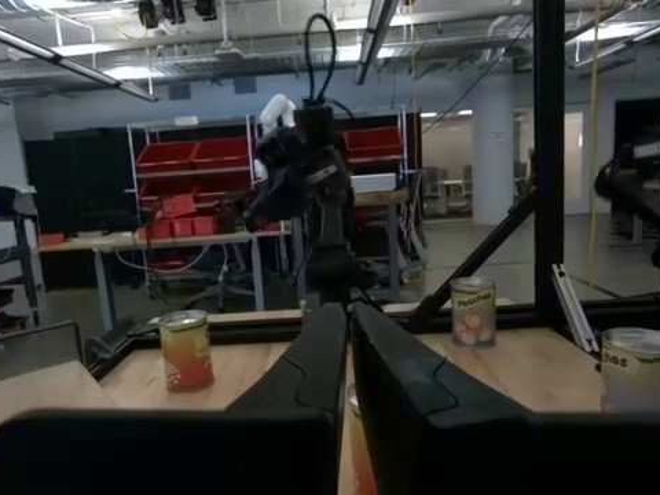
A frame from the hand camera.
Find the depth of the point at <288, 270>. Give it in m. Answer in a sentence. I'd say 3.54m.
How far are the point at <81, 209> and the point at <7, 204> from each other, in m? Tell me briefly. Around 0.56m, point to point.
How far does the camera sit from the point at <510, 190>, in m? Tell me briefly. Estimated at 5.04m.
